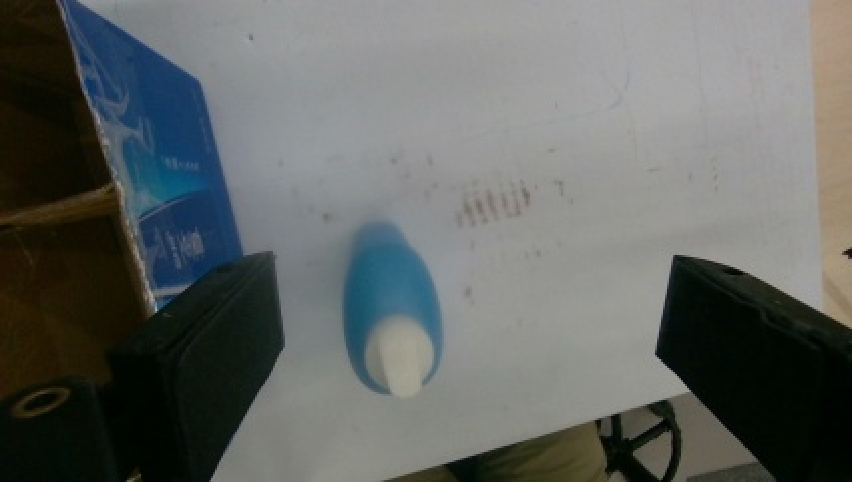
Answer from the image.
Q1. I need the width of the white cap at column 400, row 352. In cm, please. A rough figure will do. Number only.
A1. 3

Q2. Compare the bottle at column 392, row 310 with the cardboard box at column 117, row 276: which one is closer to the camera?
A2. bottle

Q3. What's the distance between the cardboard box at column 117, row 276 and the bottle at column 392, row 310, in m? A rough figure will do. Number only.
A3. 0.25

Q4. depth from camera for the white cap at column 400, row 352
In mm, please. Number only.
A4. 201

